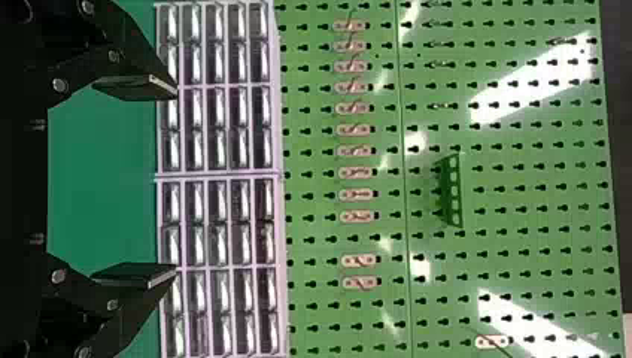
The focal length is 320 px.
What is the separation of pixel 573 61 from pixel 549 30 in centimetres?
9.6

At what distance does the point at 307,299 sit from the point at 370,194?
27.4cm

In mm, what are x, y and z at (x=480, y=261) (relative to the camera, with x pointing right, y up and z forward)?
(373, -183, 733)

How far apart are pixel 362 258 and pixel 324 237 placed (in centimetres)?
9.9

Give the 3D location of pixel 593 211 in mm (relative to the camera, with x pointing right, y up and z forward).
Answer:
(645, -68, 743)

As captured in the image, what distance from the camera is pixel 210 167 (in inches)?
23.06

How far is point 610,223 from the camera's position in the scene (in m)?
0.742

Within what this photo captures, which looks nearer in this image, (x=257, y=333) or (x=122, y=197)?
(x=122, y=197)

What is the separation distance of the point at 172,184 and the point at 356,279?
437 mm

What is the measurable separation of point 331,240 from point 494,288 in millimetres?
386

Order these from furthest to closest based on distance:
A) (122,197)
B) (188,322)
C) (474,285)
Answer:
(474,285) > (188,322) > (122,197)

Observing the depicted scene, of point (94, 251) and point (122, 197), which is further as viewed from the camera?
point (122, 197)

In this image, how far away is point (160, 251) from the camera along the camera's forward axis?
0.570 meters

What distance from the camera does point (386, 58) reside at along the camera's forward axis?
0.753 metres

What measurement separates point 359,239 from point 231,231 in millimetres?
296

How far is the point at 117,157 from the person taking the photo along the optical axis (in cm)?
48.2

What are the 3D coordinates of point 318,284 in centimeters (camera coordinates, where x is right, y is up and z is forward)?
(0.1, -23.0, 72.4)

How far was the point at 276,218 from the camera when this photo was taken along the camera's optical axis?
1.908 feet

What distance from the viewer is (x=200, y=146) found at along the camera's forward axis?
0.583 m

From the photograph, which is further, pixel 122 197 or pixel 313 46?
pixel 313 46

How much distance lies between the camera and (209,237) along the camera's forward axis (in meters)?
0.573

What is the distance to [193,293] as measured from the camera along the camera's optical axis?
57.0 centimetres

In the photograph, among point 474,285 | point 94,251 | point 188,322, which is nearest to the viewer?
point 94,251
